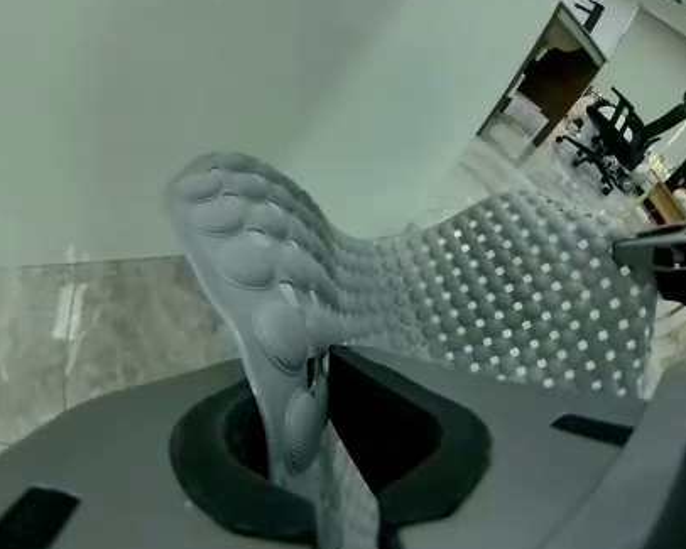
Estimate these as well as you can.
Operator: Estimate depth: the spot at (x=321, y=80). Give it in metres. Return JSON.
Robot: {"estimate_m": 0.218}
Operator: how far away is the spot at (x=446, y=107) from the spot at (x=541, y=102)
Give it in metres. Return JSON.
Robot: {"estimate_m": 1.747}
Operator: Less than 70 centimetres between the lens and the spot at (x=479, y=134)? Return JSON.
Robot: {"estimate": false}
